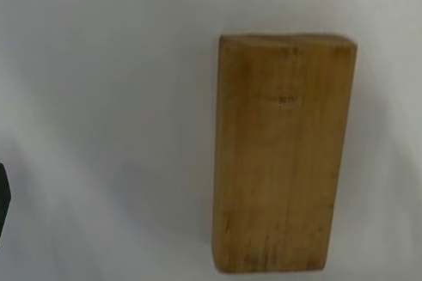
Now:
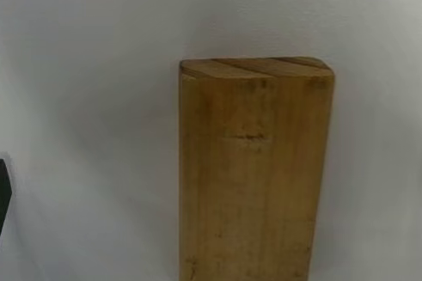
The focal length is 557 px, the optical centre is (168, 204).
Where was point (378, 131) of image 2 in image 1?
[390, 108]
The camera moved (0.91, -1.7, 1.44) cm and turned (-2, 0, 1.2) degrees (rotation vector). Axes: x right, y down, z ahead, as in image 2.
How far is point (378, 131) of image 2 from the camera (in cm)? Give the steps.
Match in image 1: (390, 108)
Lens distortion: small
Without the rotation = (390, 108) rotated by (2, 0, -1.2) degrees = (389, 83)
Parallax in y = 83 - 131 = -48 px
Pixels from centre = 83 - 204 = -121 px
Depth = (focal length * move down - pixels from centre * move ahead) / parallax = (557 * (-1.7) - (-121) * 1.44) / (-48) = (-946.9 - (-174.24)) / (-48) = -772.66 / (-48) = 16.1 cm
